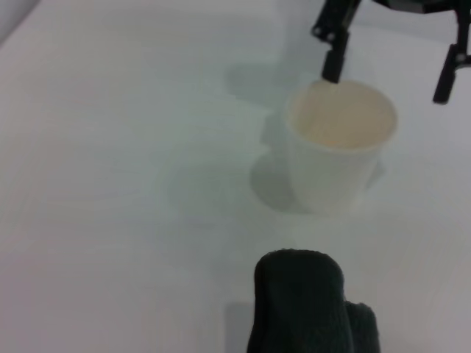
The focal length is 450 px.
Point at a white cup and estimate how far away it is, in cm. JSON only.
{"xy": [319, 156], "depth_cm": 28.7}
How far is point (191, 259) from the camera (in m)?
0.312
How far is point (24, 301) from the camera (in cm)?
29.3
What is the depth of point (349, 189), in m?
0.315
